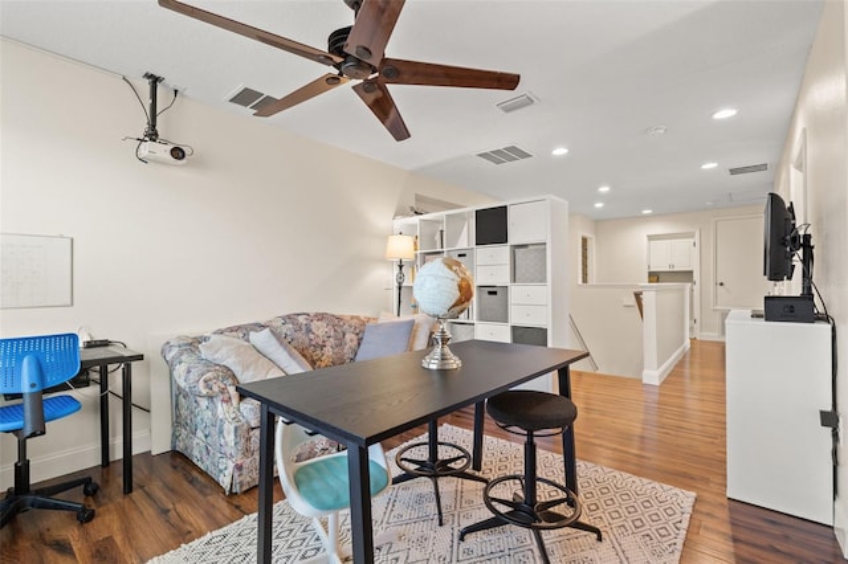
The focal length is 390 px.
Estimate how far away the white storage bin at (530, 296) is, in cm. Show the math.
Edges: (509, 294), (547, 295)
True span: about 35.5 cm
Span in pixels = sqrt((547 - 509)^2 + (295 - 294)^2) = 38 px
Distance from the camera = focal length * true span / span in pixels = 390 * 35.5 / 38 = 364.3 cm
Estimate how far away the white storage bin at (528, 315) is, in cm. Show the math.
Edges: (510, 315), (547, 316)
True span: about 34.9 cm
Span in pixels = sqrt((547 - 510)^2 + (316 - 315)^2) = 37 px
Distance from the camera = focal length * true span / span in pixels = 390 * 34.9 / 37 = 367.9 cm
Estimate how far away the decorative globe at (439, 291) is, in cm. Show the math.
Edges: (443, 257), (443, 318)
True span: about 25.9 cm
Span in pixels = 318 - 257 = 61 px
Distance from the camera = focal length * true span / span in pixels = 390 * 25.9 / 61 = 165.6 cm
